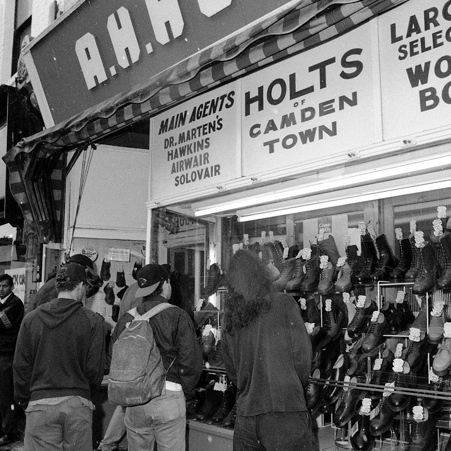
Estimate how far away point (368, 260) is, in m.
3.734
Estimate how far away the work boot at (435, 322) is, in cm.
328.9
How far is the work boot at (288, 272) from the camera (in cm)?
410.5
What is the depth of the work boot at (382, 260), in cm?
362.1
